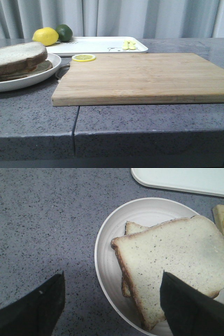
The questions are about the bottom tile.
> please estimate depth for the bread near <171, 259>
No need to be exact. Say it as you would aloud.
Twenty-one centimetres
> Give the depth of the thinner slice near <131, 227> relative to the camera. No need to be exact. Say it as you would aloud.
Twenty-five centimetres
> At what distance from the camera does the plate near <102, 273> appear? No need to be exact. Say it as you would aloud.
Twenty-two centimetres
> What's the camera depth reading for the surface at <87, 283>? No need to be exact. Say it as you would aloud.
Twenty-three centimetres
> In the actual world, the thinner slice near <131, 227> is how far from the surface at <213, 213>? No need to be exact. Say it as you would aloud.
Seventeen centimetres
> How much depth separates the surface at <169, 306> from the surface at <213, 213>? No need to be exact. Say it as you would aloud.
Twenty-one centimetres
